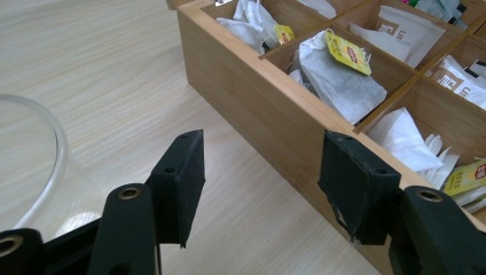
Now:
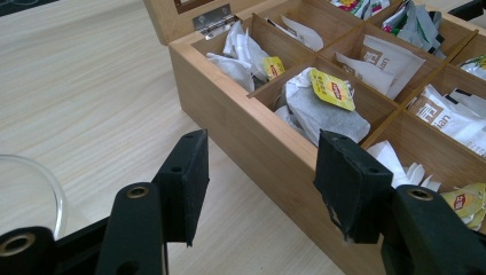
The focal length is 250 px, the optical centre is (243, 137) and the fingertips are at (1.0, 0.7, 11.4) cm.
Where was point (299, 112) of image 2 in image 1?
[313, 74]
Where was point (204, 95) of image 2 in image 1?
[212, 61]
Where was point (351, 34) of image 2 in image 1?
[366, 5]
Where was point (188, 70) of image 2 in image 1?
[197, 34]
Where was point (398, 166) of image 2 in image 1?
[416, 133]
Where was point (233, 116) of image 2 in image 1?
[242, 80]
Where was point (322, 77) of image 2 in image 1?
[337, 40]
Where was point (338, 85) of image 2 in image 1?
[353, 49]
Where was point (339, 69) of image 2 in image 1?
[354, 36]
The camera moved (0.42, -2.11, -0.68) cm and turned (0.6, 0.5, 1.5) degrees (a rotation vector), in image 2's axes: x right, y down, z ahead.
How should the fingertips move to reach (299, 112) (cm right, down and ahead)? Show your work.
In image 1: (313, 74)
Lens distortion: small
Without the rotation = (313, 74) rotated by (-0.6, -0.5, -1.5) degrees = (309, 75)
Disparity in y = 75 − 112 = -37 px
Pixels from centre = 75 − 137 = -62 px
Depth = (focal length × move down − pixels from centre × move ahead) / disparity = (250 × (-2.11) − (-62) × (-0.68)) / (-37) = (-527.5 − 42.16) / (-37) = -569.66 / (-37) = 15.4 cm
Right of the camera = (x − centre x) × depth / focal length = (299 − 243) × 15.4 / 250 = 3.4 cm
Down from the camera = (y − centre y) × depth / focal length = (112 − 137) × 15.4 / 250 = -1.5 cm
From the fingertips = (right, down, depth) − fingertips = (3.4, -1.5, 15.4) − (1.0, 0.7, 11.4) = (2.4, -2.2, 4.0) cm
Would closing now pinch that exact spot? no
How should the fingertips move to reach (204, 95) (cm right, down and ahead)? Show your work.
In image 1: (212, 61)
Lens distortion: small
Without the rotation = (212, 61) rotated by (-0.6, -0.5, -1.5) degrees = (208, 65)
Disparity in y = 65 − 95 = -30 px
Pixels from centre = 65 − 137 = -72 px
Depth = (focal length × move down − pixels from centre × move ahead) / disparity = (250 × (-2.11) − (-72) × (-0.68)) / (-30) = (-527.5 − 48.96) / (-30) = -576.46 / (-30) = 19.2 cm
Right of the camera = (x − centre x) × depth / focal length = (204 − 243) × 19.2 / 250 = -3.0 cm
Down from the camera = (y − centre y) × depth / focal length = (95 − 137) × 19.2 / 250 = -3.2 cm
From the fingertips = (right, down, depth) − fingertips = (-3.0, -3.2, 19.2) − (1.0, 0.7, 11.4) = (-4.0, -3.9, 7.8) cm
Would closing now pinch that exact spot? no
